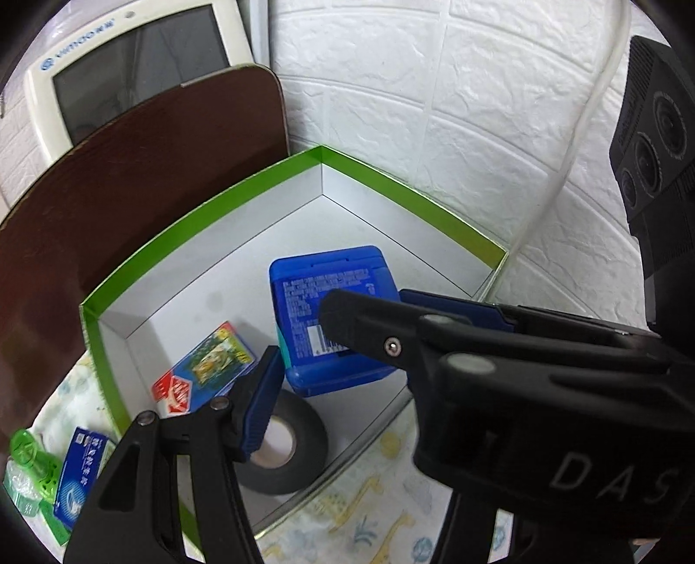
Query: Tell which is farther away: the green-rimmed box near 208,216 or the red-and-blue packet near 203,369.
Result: The green-rimmed box
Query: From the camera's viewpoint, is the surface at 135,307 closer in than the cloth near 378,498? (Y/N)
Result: N
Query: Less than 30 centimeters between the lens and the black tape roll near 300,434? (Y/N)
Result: Y
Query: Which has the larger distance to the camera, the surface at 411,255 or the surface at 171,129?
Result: The surface at 411,255
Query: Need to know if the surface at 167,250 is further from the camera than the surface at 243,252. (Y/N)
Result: N
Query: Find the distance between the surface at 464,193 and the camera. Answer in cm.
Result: ~18.1 centimeters
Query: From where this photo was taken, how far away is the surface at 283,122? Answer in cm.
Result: ~21.3 centimeters
